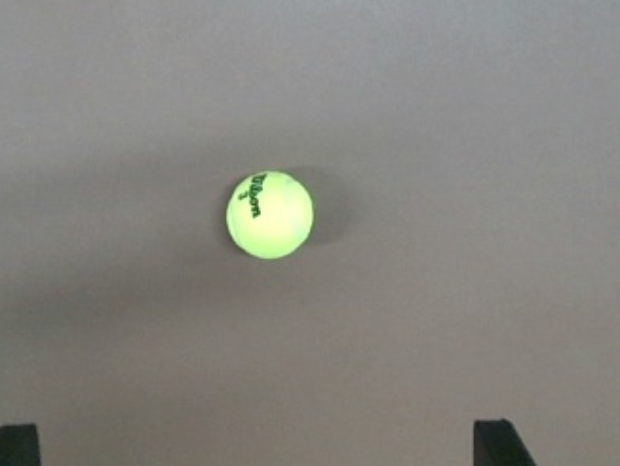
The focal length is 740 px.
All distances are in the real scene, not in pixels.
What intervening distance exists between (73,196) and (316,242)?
210mm

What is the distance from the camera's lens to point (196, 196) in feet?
2.041

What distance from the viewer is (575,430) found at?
681mm

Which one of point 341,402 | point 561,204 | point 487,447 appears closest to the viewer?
point 487,447

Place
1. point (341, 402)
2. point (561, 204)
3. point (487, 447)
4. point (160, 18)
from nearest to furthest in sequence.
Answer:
point (487, 447)
point (160, 18)
point (561, 204)
point (341, 402)

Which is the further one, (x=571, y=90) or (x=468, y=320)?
(x=468, y=320)

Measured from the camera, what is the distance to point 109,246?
2.080ft

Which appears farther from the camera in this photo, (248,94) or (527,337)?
(527,337)

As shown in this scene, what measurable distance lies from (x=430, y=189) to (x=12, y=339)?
1.276 feet

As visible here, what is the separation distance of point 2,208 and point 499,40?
43.8 centimetres

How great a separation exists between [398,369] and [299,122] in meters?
0.237

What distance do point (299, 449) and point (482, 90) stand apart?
358 millimetres

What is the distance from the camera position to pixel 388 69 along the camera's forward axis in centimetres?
59.3

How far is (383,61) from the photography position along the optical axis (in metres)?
0.591

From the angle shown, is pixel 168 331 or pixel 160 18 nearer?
pixel 160 18

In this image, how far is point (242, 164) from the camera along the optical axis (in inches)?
24.20

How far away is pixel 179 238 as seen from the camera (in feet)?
2.075

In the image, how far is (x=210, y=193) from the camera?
0.621 meters

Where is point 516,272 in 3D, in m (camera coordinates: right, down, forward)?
(0.178, 0.033, 0.640)

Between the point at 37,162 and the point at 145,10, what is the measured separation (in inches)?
6.22

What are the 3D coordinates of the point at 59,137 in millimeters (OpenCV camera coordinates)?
(-209, -80, 608)

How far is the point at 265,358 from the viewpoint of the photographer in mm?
662

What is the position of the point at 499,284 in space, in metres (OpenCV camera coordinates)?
(0.163, 0.043, 0.643)
